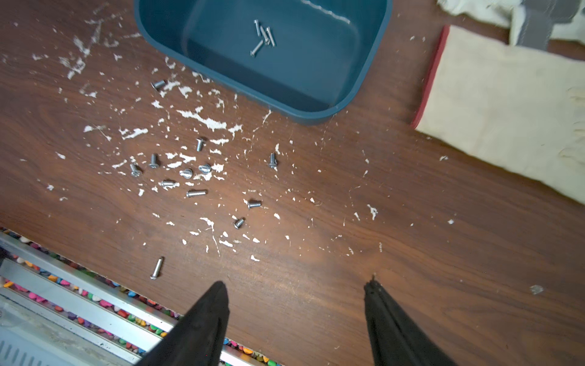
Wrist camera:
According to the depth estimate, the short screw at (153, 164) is 25.6cm from the camera.
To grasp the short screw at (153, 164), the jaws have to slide left.
